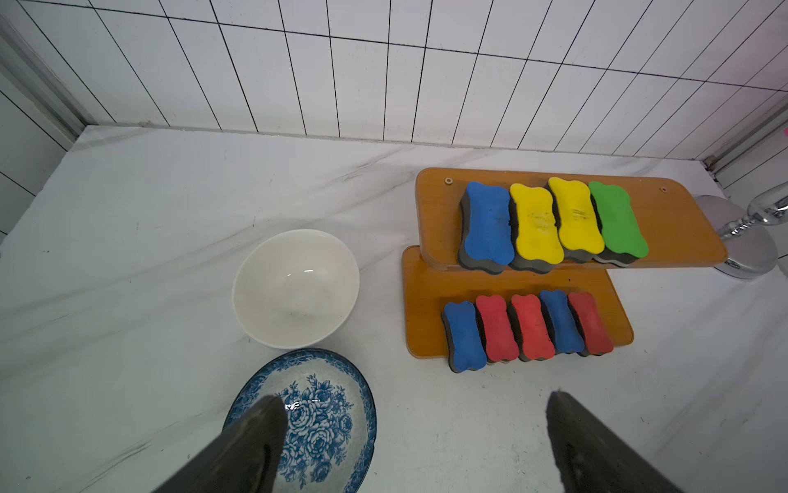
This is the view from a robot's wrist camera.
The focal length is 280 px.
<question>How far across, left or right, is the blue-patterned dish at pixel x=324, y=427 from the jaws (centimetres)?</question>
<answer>left 7.9</answer>
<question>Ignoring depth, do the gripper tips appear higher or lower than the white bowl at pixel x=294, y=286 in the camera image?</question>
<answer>lower</answer>
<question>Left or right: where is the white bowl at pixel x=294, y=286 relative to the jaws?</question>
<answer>left</answer>
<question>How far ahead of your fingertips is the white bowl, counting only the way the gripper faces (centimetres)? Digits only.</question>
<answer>20.5</answer>
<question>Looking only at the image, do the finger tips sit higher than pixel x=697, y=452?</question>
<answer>yes</answer>
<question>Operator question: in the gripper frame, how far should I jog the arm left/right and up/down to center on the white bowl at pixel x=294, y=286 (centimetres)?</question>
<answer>left 13.0 / down 9.4</answer>
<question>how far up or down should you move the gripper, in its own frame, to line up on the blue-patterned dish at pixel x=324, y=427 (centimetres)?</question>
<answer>down 17.1</answer>
